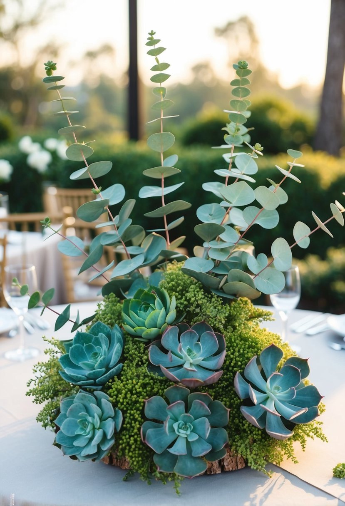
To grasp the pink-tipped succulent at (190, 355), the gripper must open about 10.0 cm.
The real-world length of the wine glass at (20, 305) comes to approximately 18.5 cm.
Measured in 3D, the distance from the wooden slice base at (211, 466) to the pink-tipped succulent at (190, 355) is 16.0 cm.
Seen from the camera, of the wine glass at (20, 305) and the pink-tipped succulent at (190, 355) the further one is the wine glass.
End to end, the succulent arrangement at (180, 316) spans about 62.1 cm.
